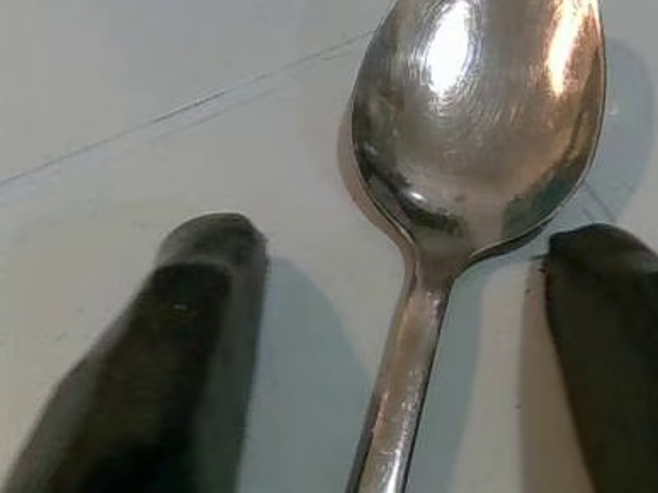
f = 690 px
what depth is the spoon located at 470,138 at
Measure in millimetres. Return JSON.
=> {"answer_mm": 109}
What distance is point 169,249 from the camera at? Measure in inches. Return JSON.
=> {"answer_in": 4.1}
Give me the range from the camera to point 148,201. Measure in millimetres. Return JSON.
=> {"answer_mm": 118}
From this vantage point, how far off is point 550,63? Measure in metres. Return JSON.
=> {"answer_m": 0.111}
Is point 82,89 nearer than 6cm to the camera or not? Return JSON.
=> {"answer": false}
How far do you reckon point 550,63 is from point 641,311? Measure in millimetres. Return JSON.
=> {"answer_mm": 51}
